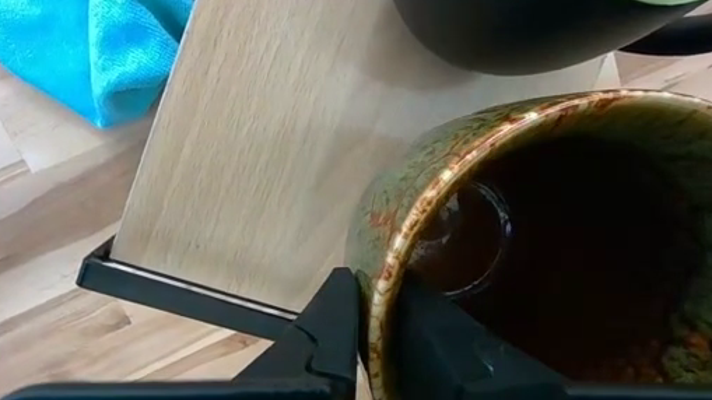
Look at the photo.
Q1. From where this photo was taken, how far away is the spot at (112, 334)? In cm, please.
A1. approximately 34.4 centimetres

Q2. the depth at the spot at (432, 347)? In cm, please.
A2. approximately 6.7 centimetres

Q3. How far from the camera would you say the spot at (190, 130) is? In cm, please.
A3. approximately 20.2 centimetres

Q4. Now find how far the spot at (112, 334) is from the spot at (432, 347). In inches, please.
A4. approximately 13.9 inches

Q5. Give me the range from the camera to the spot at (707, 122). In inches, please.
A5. approximately 3.6 inches

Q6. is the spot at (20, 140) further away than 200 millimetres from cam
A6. yes

